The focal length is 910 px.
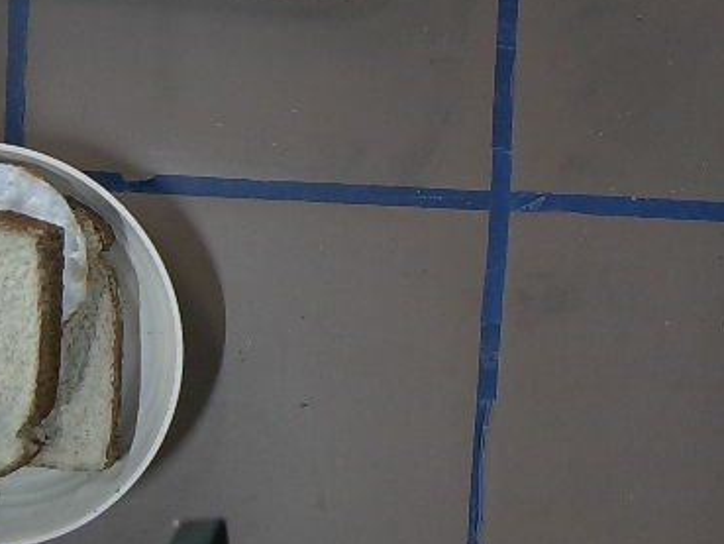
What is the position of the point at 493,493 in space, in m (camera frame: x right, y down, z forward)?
(0.068, 0.114, 0.475)

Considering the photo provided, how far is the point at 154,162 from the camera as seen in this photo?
466 mm

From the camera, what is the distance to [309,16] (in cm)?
44.9

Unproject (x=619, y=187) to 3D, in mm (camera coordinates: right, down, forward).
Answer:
(129, -42, 448)

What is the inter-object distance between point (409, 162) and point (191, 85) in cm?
11.5

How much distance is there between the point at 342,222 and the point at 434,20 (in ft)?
0.364

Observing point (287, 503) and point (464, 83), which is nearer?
point (464, 83)

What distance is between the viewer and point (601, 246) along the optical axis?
453 millimetres

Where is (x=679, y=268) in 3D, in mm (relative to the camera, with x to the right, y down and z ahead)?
(160, -2, 451)

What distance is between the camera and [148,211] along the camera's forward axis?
0.471m

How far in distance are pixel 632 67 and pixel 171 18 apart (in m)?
0.231

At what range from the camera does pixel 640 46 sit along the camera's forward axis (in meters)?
0.437

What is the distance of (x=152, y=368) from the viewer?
0.472 metres

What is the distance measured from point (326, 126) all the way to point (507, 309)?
0.130m

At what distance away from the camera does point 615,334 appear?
1.505ft

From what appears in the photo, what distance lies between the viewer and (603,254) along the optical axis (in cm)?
45.3

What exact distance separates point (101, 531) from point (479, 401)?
208 mm

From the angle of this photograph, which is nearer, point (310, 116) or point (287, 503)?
point (310, 116)

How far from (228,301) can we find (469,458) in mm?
147

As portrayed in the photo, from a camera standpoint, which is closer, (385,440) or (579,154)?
(579,154)

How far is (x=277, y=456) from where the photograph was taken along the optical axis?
48.2 cm
